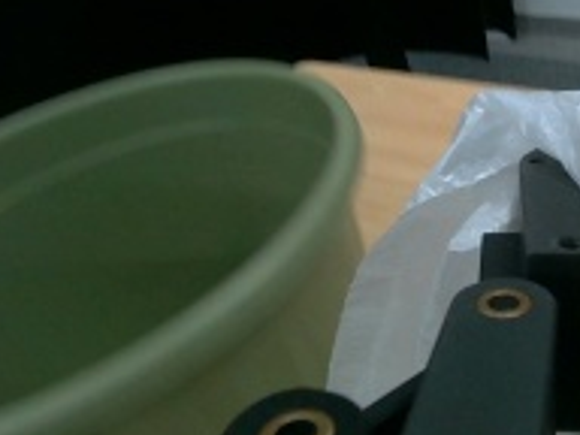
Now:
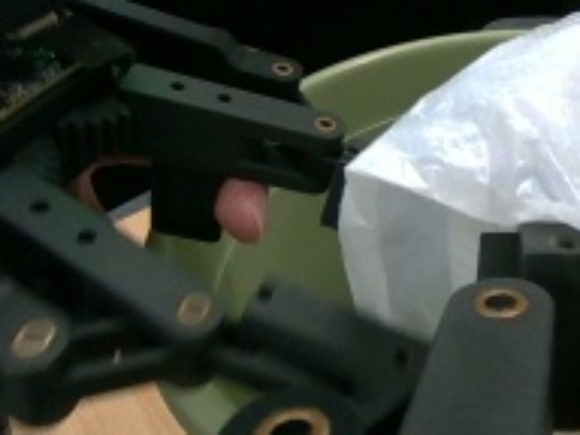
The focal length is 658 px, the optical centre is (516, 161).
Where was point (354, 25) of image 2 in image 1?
hidden
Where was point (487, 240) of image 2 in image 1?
on the gripper
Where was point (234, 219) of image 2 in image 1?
out of view
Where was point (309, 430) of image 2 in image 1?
on the gripper
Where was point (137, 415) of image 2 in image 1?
out of view
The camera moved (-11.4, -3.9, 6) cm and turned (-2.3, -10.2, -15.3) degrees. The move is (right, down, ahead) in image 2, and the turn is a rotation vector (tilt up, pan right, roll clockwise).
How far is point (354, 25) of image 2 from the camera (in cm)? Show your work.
In image 1: hidden, so can't triangulate
Depth by eye ≈ 144.4 cm
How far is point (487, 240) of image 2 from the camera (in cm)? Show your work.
In image 1: it moves with the camera, so can't triangulate
Depth by eye ≈ 9.1 cm
